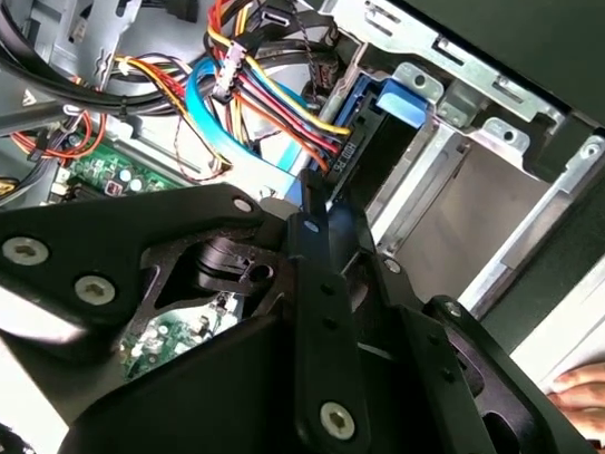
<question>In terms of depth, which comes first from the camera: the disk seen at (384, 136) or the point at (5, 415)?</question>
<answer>point at (5, 415)</answer>
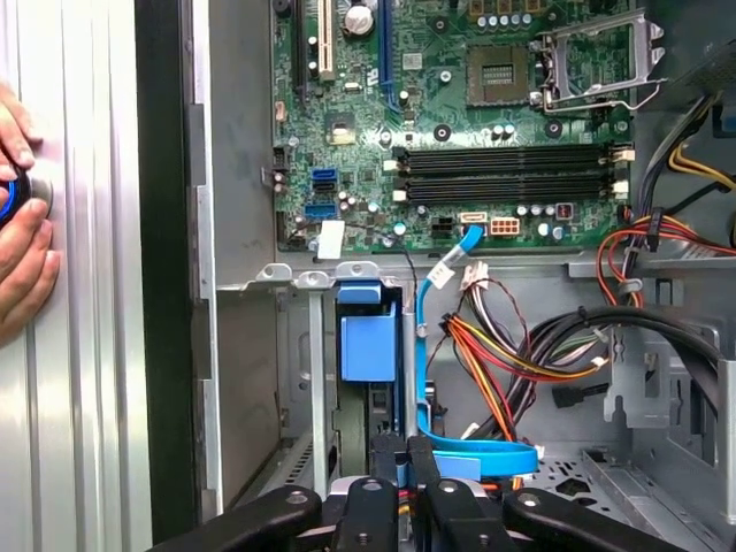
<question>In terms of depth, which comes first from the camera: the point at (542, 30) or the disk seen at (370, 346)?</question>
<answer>disk seen at (370, 346)</answer>
